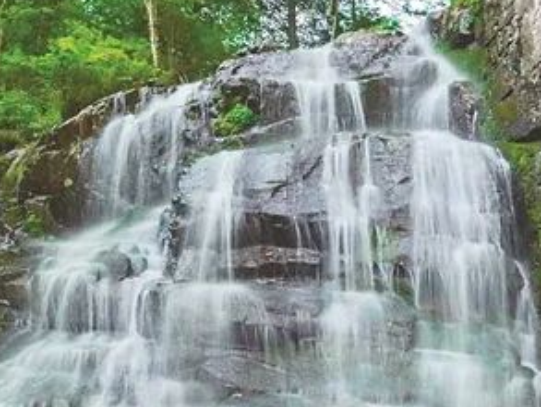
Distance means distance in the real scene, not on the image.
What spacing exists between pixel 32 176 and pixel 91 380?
4592 millimetres

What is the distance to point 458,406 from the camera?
744 centimetres

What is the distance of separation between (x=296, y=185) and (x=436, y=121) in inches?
94.6

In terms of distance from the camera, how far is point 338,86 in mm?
11597

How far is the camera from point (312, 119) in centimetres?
1137

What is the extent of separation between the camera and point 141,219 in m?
10.9

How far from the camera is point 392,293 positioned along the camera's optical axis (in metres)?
8.45

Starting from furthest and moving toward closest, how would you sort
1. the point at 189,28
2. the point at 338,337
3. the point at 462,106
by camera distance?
the point at 189,28 > the point at 462,106 > the point at 338,337

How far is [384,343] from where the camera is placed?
7932 mm

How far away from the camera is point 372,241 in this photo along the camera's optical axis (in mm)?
8808

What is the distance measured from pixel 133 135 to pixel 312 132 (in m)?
2.25

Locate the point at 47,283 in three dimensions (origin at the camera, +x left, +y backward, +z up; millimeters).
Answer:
(2136, -9318, -781)

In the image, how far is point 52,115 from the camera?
14.9m

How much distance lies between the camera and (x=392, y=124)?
11.2 meters

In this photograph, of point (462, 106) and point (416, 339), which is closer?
point (416, 339)

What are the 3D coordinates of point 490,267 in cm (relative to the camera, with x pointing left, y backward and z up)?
(-208, -853, -61)

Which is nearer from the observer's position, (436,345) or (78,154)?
(436,345)

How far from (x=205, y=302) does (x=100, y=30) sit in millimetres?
9232

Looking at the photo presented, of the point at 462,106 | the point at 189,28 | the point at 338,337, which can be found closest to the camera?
the point at 338,337

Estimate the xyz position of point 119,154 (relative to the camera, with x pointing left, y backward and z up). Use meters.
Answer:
(1.82, -11.66, 0.60)

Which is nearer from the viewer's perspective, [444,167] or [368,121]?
[444,167]

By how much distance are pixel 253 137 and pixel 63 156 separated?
2.48 m

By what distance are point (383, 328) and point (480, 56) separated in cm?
475
